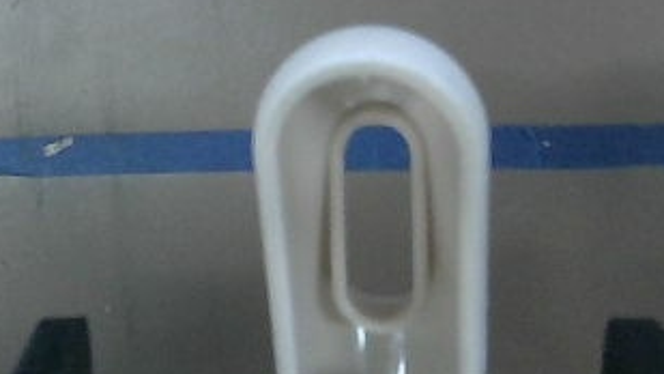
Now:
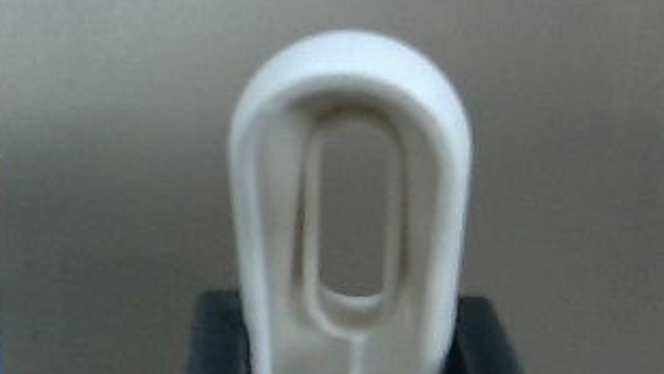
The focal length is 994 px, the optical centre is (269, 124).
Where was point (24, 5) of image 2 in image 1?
out of view
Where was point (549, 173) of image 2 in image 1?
out of view
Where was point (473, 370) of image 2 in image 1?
on the gripper
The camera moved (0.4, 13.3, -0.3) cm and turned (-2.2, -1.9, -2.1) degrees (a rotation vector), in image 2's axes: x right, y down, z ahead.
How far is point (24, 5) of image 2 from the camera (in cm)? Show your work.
Same point in image 1: out of view, so can't triangulate
Depth by eye ≈ 25.8 cm
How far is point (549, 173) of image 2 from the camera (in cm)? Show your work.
Same point in image 1: out of view, so can't triangulate
Depth by eye ≈ 23.4 cm
